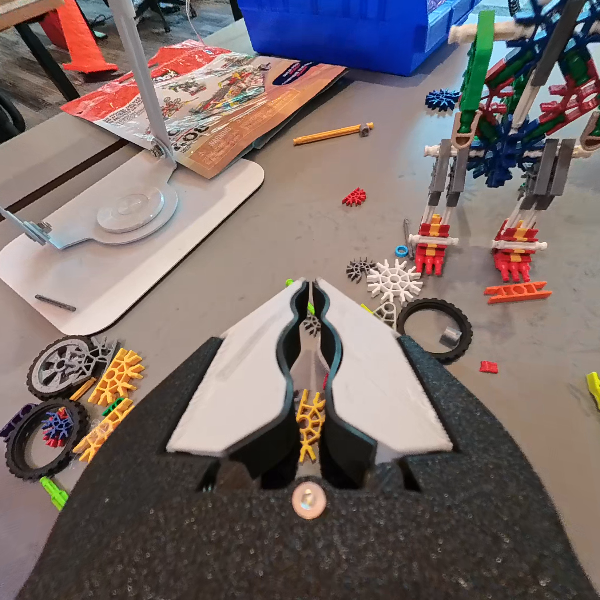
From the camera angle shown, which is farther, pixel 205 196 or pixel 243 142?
pixel 243 142

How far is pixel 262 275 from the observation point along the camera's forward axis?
0.763 ft

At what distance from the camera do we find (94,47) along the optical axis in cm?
253.2

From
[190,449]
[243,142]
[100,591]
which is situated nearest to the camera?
[100,591]

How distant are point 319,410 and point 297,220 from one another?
163mm

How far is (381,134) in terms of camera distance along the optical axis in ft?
1.032

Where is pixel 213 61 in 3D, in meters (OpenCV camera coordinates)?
(-0.131, -0.365, 0.476)

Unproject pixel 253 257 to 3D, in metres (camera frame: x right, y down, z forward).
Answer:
(-0.038, -0.034, 0.244)

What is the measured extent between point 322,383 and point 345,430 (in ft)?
0.368

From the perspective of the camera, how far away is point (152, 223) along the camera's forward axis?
274 millimetres

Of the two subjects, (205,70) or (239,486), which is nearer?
(239,486)

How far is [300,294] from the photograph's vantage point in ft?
0.395

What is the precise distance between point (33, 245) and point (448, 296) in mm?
363

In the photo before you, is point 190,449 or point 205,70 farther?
point 205,70

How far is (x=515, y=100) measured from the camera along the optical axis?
0.151 m

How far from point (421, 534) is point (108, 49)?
422.2 cm

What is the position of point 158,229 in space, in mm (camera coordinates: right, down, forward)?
(-126, -62, 271)

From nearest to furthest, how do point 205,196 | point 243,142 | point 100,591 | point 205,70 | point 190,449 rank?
1. point 100,591
2. point 190,449
3. point 205,196
4. point 243,142
5. point 205,70

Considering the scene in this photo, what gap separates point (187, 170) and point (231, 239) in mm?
118

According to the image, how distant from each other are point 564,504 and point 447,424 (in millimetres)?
128

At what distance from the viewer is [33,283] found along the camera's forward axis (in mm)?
259

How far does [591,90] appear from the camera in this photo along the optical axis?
0.440ft

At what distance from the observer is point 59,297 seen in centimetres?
24.6
